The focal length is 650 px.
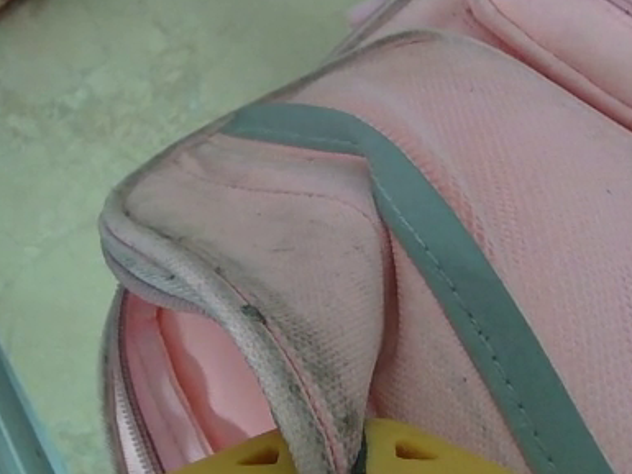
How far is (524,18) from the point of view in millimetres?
216

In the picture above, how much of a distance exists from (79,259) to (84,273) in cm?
1.1

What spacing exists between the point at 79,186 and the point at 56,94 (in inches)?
3.68

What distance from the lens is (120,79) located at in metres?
0.465

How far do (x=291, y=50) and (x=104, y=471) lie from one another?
0.269 m

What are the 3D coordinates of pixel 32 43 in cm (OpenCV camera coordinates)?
(-23.5, -16.0, 53.5)

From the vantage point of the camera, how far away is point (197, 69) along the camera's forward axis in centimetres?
42.8

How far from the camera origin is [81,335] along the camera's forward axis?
16.22 inches

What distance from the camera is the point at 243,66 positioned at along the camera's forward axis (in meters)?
0.408

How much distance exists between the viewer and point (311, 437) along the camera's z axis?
0.072m

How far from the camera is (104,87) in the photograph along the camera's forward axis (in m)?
0.472

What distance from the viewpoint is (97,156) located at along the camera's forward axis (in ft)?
1.487

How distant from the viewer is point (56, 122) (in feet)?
1.604

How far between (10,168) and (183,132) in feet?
0.558

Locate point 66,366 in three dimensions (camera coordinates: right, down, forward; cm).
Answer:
(-15.6, 8.1, 41.1)

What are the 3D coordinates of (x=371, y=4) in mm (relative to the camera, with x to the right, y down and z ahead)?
(32, -135, 369)
